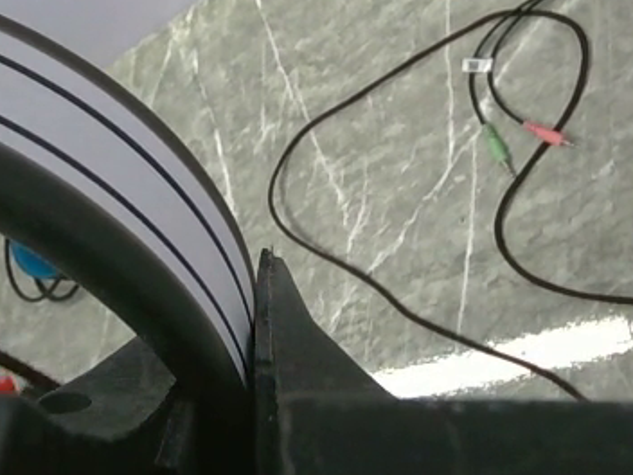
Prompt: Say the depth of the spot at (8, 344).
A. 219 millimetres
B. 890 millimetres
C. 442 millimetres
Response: B

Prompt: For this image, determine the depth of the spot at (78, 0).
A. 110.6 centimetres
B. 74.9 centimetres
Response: B

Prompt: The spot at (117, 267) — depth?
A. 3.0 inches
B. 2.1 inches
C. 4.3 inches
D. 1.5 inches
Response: A

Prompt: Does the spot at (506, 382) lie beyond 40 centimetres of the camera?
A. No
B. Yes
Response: B

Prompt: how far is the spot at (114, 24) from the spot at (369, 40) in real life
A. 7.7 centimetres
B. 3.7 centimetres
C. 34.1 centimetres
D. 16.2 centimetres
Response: C

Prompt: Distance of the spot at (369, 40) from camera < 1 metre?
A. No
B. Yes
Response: B

